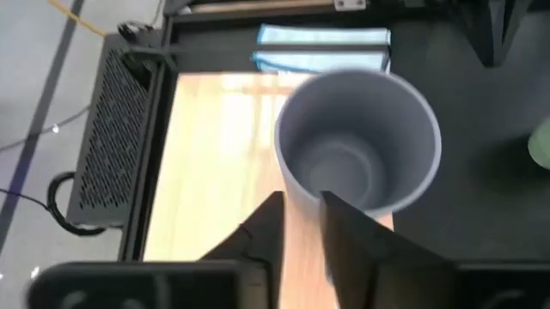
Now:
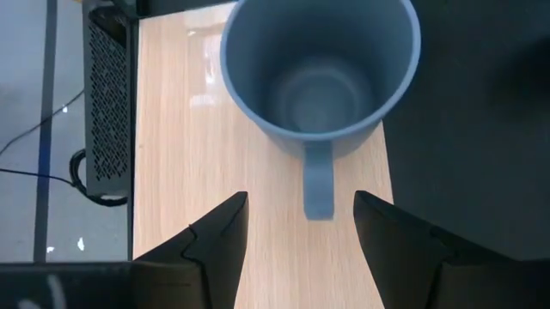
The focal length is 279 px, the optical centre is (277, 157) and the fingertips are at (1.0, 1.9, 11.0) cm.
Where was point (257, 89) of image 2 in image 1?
[290, 151]
